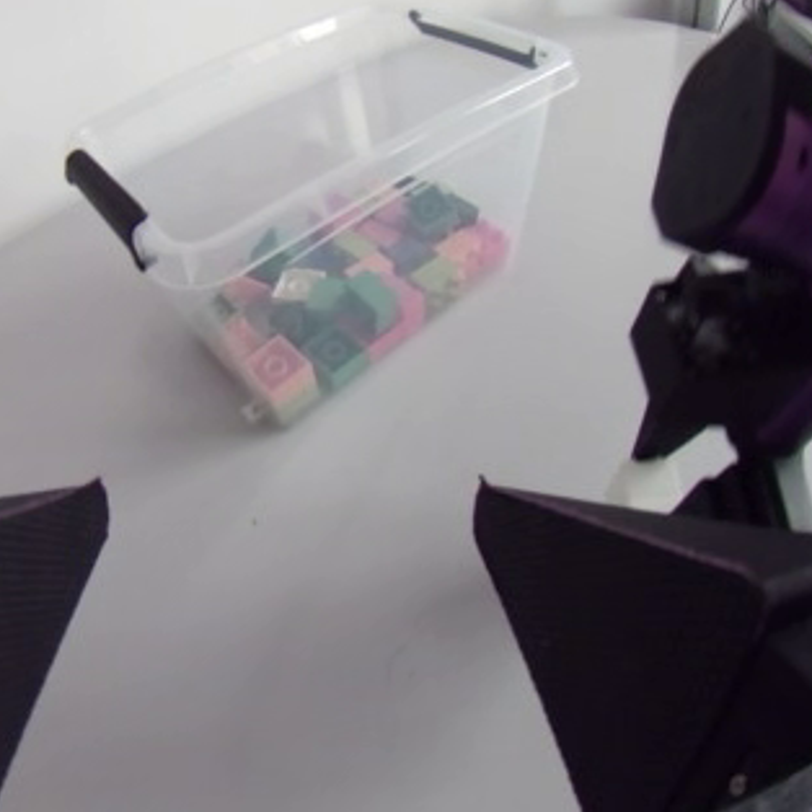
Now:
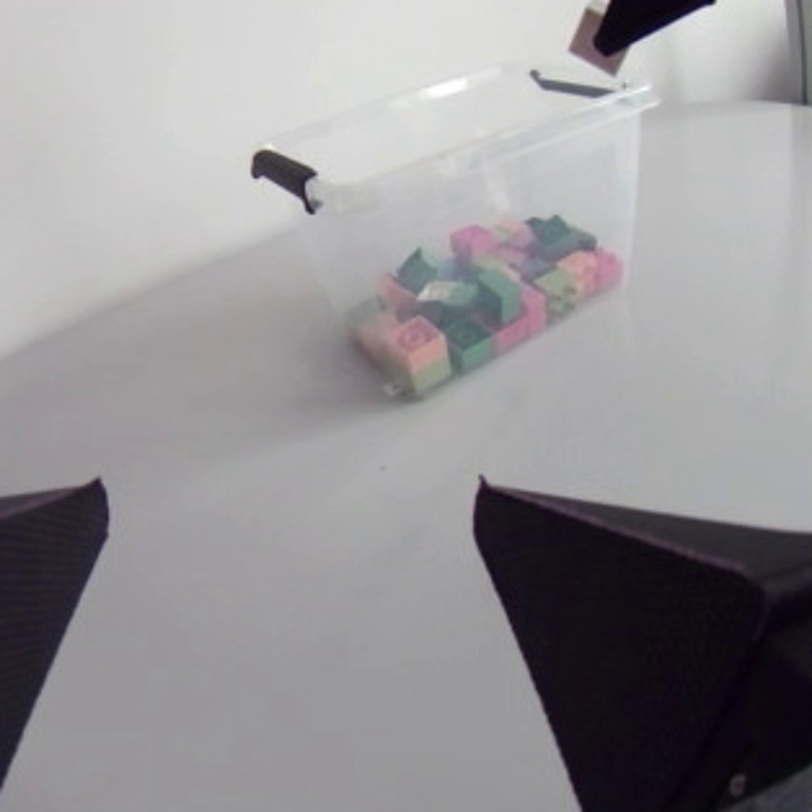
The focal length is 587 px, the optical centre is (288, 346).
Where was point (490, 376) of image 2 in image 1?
[366, 387]
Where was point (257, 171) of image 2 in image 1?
[71, 178]
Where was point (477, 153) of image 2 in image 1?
[361, 178]
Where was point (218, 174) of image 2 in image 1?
[33, 126]
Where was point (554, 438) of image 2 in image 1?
[443, 474]
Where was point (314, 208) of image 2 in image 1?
[145, 264]
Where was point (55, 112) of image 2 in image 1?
out of view
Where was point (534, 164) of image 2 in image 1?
[426, 170]
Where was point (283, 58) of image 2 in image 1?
out of view
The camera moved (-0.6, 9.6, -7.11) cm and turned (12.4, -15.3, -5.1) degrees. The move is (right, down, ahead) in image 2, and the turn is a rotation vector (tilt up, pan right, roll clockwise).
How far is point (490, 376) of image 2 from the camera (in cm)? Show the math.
Same point in image 1: (366, 387)
Lens distortion: small
Corrected for the turn = (366, 387) rotated by (-12.4, 15.3, 5.1) degrees = (533, 543)
Parallax in y = 543 - 376 = 167 px
Pixels from centre = 543 - 346 = 197 px
Depth = (focal length * move down - pixels from centre * move ahead) / parallax = (587 * 9.6 - 197 * (-7.11)) / 167 = (5635.2 - (-1400.67)) / 167 = 7035.87 / 167 = 42.1 cm
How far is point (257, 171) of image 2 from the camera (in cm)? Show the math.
Same point in image 1: (71, 178)
Lens distortion: too large to triangulate
Depth: about 41.0 cm
